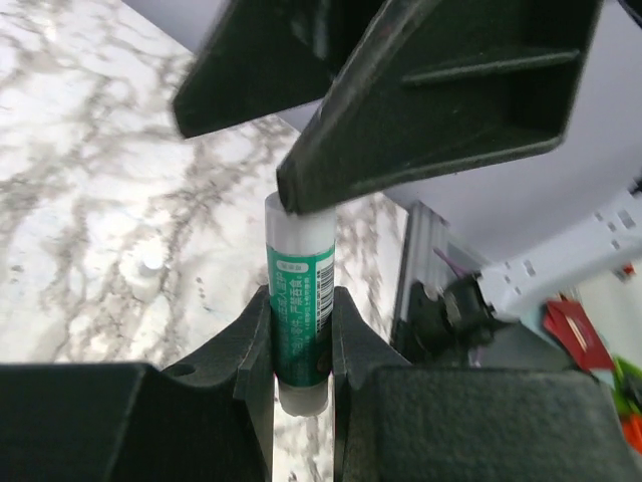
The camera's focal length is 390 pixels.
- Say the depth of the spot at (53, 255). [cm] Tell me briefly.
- Somewhere near 37.6 cm.
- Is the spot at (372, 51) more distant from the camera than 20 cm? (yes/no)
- no
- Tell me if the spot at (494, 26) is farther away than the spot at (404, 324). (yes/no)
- no
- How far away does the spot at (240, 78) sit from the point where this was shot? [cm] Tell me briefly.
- The spot at (240, 78) sits about 14.3 cm away.
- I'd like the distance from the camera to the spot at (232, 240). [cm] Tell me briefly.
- It's about 50.6 cm away.
